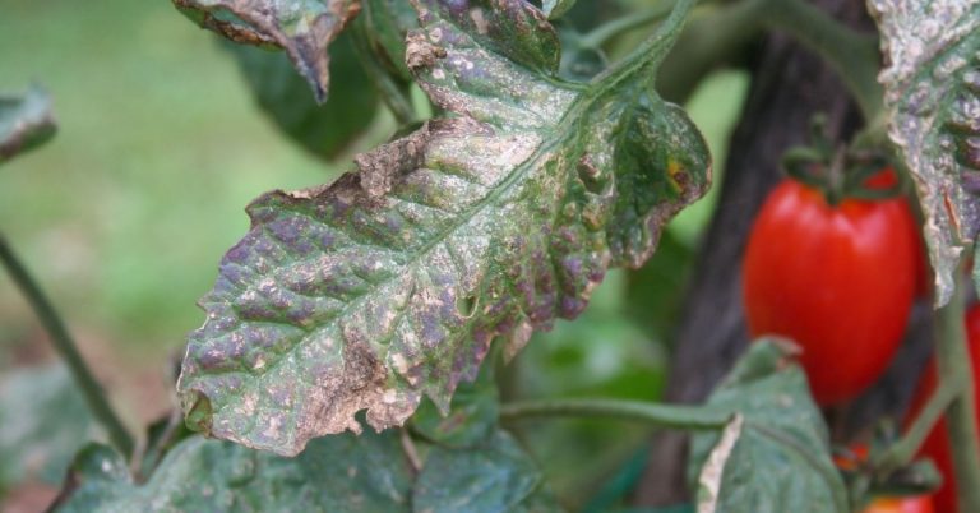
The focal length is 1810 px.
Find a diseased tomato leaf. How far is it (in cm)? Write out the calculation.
Pixel: (320, 476)
Edges: (68, 484), (539, 472)
Size in the image = √((539 - 68)² + (484 - 472)²) = 471 px
Physical size ≈ 11.9 cm
Distance = focal length · physical size / size in the image = 1810 · 11.9 / 471 = 45.7 cm
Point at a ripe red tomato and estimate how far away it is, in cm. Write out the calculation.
Pixel: (832, 282)
Edges: (809, 188), (855, 394)
Size in the image = √((855 - 809)² + (394 - 188)²) = 211 px
Physical size ≈ 6.1 cm
Distance = focal length · physical size / size in the image = 1810 · 6.1 / 211 = 52.3 cm
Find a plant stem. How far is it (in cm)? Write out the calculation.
Pixel: (620, 412)
Edges: (500, 407), (730, 417)
Size in the image = √((730 - 500)² + (417 - 407)²) = 230 px
Physical size ≈ 6.2 cm
Distance = focal length · physical size / size in the image = 1810 · 6.2 / 230 = 48.8 cm
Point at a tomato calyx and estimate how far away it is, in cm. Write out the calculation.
Pixel: (841, 169)
Edges: (786, 151), (904, 190)
Size in the image = √((904 - 786)² + (190 - 151)²) = 124 px
Physical size ≈ 3.5 cm
Distance = focal length · physical size / size in the image = 1810 · 3.5 / 124 = 51.1 cm
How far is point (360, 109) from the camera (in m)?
0.613
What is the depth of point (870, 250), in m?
0.517
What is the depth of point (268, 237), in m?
0.398
